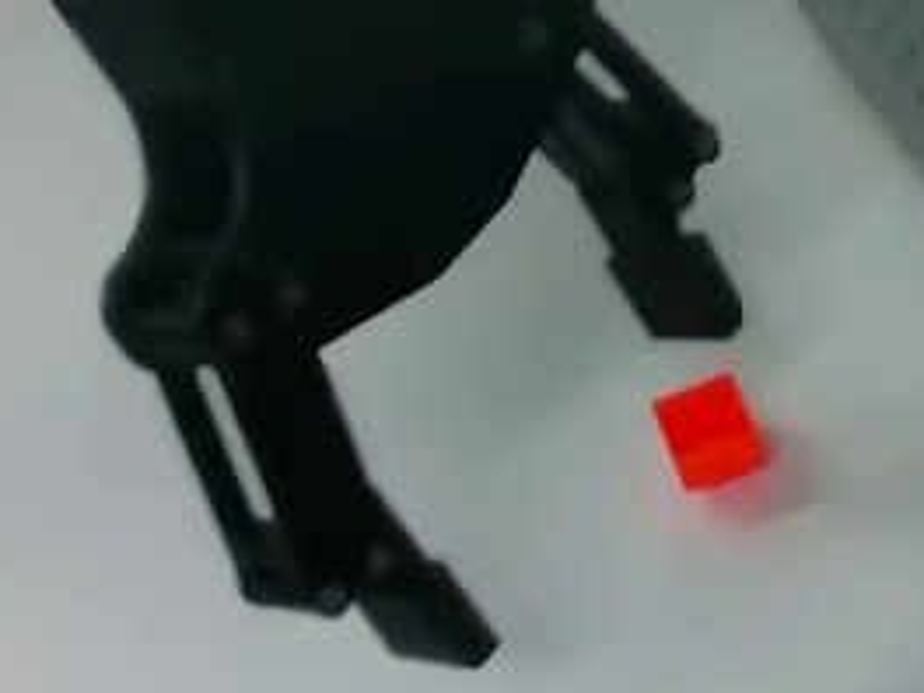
What's the camera's distance to the small red block seen at x=712, y=439? Roughly is fine.
=> Close to 15 inches.
